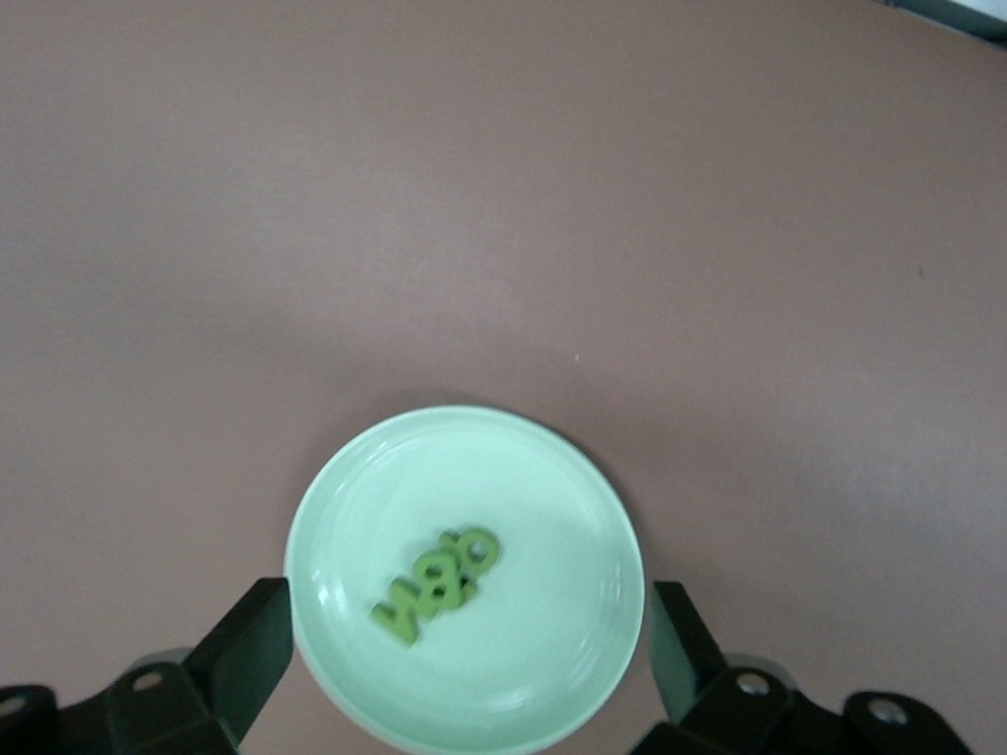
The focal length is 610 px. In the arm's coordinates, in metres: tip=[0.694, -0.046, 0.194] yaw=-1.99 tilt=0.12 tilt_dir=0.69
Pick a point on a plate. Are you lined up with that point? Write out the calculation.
Plate: at (551, 645)
Where the gripper would land: (525, 483)
Error right in the picture: about 0.012 m
Error up in the picture: about -0.094 m
Picture right, in the arm's axes = (cos(yaw), sin(yaw)) = (cos(-1.99), sin(-1.99)) = (-0.407, -0.913)
Picture up, in the arm's axes = (-sin(yaw), cos(yaw)) = (0.913, -0.407)
Move = error right * picture right + error up * picture up = 0.012 * (-0.407, -0.913) + (-0.094) * (0.913, -0.407) = (-0.091, 0.027) m
Goal = tip + move = (0.694, -0.046) + (-0.091, 0.027) = (0.603, -0.019) m
Length of the move = sqrt((-0.091)^2 + 0.027^2) = 0.095 m
Lined up (within 0.02 m)? 0.095 >= 0.02, so no
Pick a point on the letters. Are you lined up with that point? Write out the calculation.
Letters: at (438, 581)
Where the gripper would land: (525, 483)
Error right in the picture: about -0.049 m
Error up in the picture: about -0.054 m
Picture right, in the arm's axes = (cos(yaw), sin(yaw)) = (cos(-1.99), sin(-1.99)) = (-0.407, -0.913)
Picture up, in the arm's axes = (-sin(yaw), cos(yaw)) = (0.913, -0.407)
Move = error right * picture right + error up * picture up = -0.049 * (-0.407, -0.913) + (-0.054) * (0.913, -0.407) = (-0.029, 0.067) m
Goal = tip + move = (0.694, -0.046) + (-0.029, 0.067) = (0.665, 0.021) m
Length of the move = sqrt((-0.029)^2 + 0.067^2) = 0.073 m
Lined up (within 0.02 m)? 0.073 >= 0.02, so no
